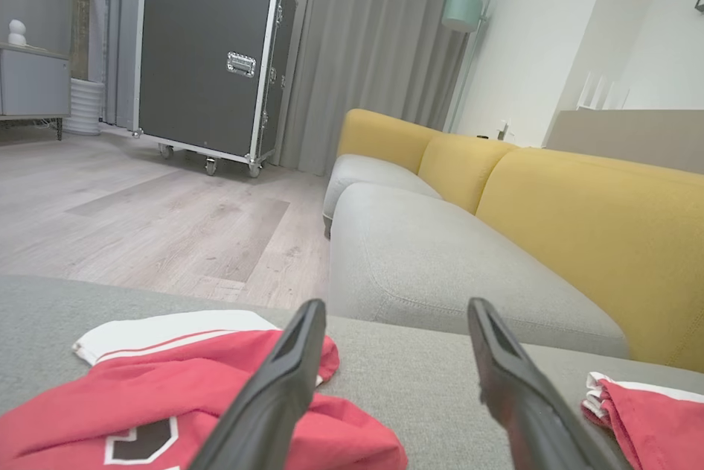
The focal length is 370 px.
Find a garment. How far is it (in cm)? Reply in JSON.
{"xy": [87, 452], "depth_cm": 14.6}
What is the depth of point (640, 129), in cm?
125.2
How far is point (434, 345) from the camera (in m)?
0.394
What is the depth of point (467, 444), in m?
0.256
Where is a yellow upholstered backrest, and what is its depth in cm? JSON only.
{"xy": [699, 255], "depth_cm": 66.8}
